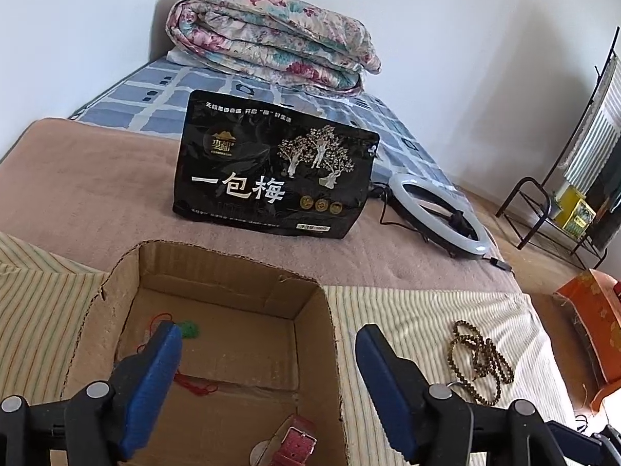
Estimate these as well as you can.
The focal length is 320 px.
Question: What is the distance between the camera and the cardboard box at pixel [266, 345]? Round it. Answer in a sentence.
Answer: From the viewpoint of this photo, the cardboard box at pixel [266, 345] is 27 cm away.

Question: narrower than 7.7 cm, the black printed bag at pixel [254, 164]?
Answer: nope

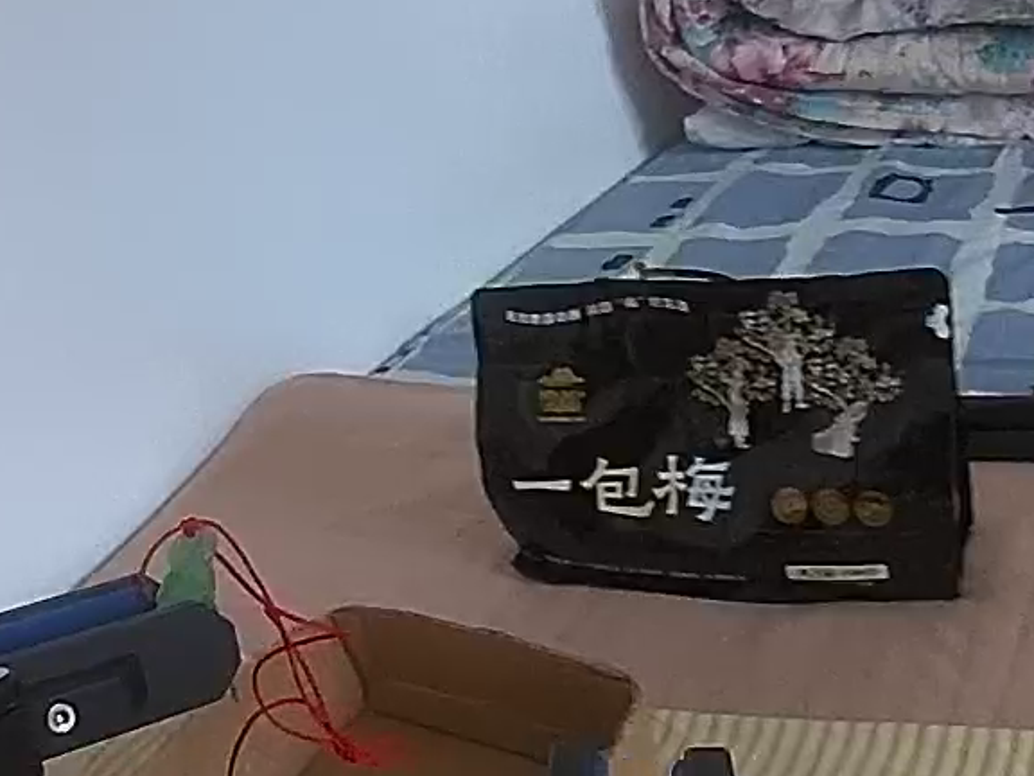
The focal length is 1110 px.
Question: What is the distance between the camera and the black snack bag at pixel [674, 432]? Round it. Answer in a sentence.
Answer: From the viewpoint of this photo, the black snack bag at pixel [674, 432] is 52 cm away.

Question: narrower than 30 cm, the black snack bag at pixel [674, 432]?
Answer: yep

